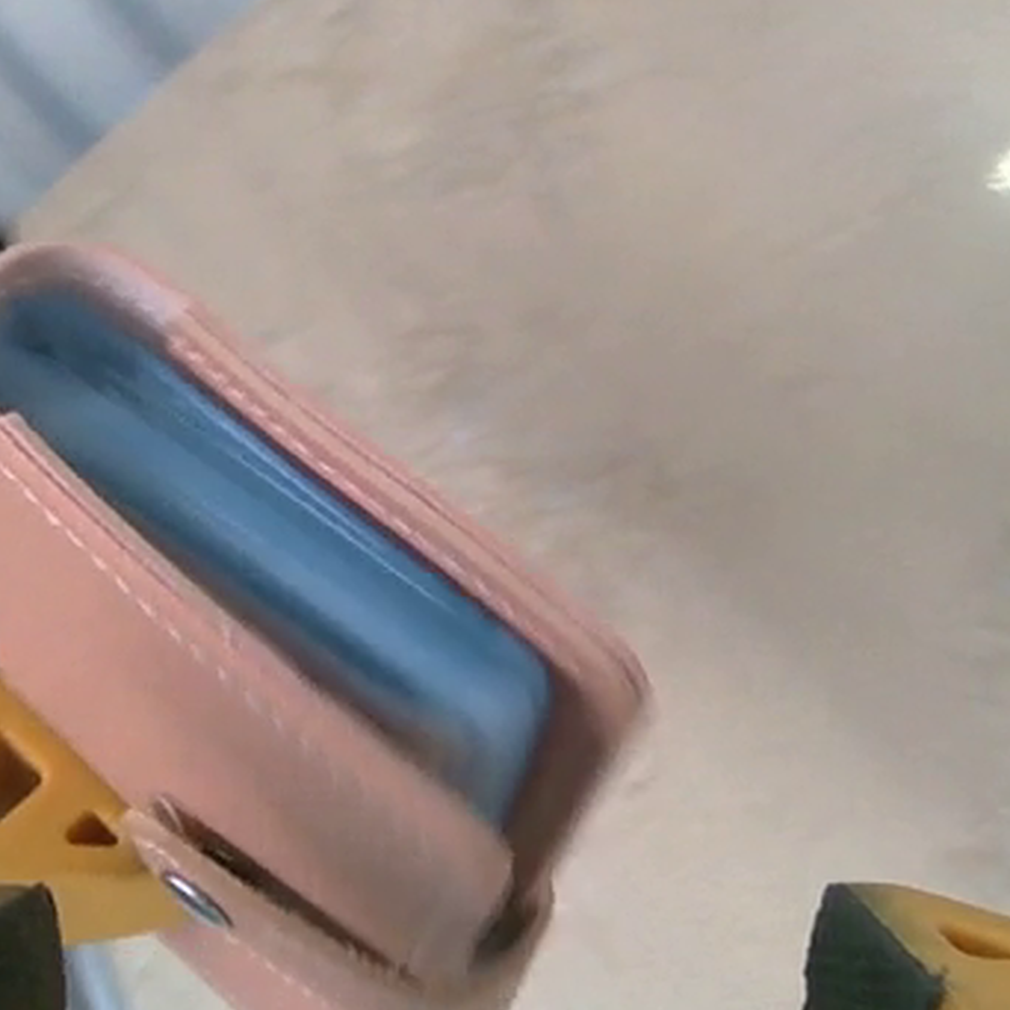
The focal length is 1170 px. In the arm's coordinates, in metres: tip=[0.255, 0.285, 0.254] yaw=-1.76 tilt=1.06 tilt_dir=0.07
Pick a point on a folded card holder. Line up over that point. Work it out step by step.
Folded card holder: at (255, 674)
Going straight down, the gripper lands at: (442, 942)
Gap right in the picture ≈ -0.010 m
Gap up in the picture ≈ 0.019 m
Picture right, in the arm's axes = (cos(yaw), sin(yaw)) = (cos(-1.76), sin(-1.76)) = (-0.188, -0.982)
Picture up, in the arm's axes = (-sin(yaw), cos(yaw)) = (0.982, -0.188)
Move = gap right * picture right + gap up * picture up = -0.010 * (-0.188, -0.982) + 0.019 * (0.982, -0.188) = (0.021, 0.006) m
Target = tip + move = (0.255, 0.285) + (0.021, 0.006) = (0.276, 0.291) m
Distance to move = sqrt(0.021^2 + 0.006^2) = 0.022 m
Already lined up (within 0.02 m)? 0.022 >= 0.02, so no
